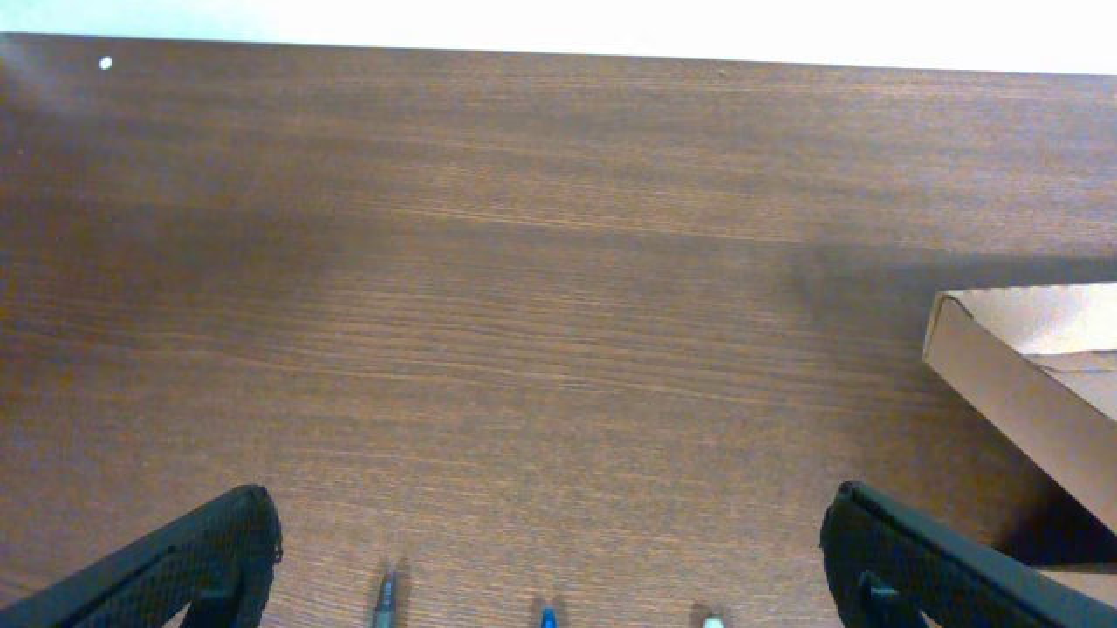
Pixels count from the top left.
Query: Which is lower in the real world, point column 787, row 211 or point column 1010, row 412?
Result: point column 787, row 211
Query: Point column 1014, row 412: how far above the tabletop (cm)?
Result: 6.1
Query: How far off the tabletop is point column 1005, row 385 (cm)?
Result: 6.1
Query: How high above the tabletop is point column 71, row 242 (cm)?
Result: 0.0
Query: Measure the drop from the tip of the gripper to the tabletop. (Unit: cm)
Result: 21.1
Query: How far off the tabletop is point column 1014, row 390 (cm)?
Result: 6.5
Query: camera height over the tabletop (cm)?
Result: 31.2
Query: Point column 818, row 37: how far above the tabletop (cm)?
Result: 1.8
